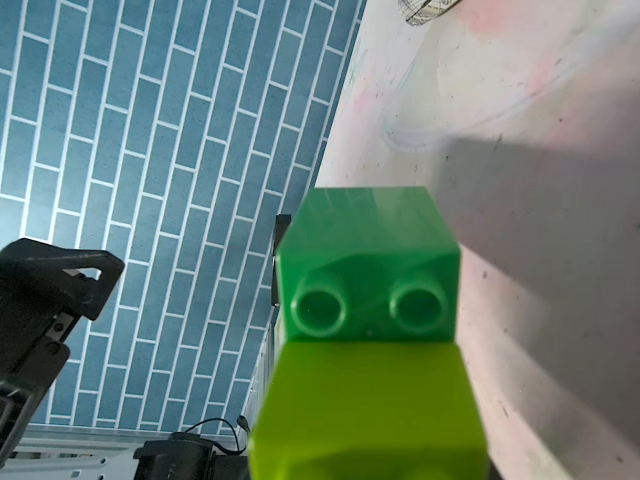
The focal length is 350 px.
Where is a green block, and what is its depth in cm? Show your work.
Position in the image: (331, 457)
Endpoints: (257, 422), (480, 422)
Apparent size = 480 − 257 = 223 px
True size ≈ 3.5 cm
Distance = focal length × true size ÷ apparent size = 350 × 3.5 ÷ 223 = 5.5 cm
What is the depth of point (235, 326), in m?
0.760
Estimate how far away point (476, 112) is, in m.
0.204
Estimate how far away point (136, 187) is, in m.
0.660
